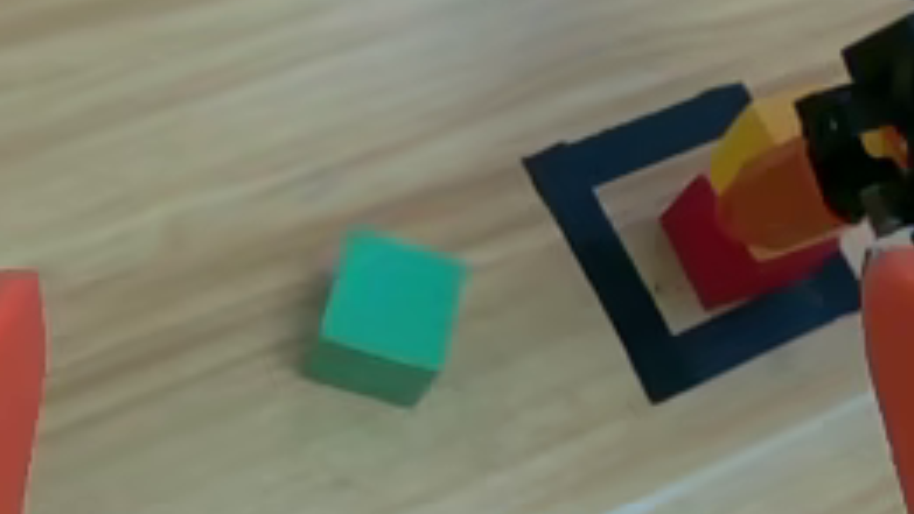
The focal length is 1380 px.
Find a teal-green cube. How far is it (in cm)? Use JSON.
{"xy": [393, 302], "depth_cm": 44.1}
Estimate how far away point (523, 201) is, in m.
0.511
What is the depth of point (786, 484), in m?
0.483
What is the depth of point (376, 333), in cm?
43.6
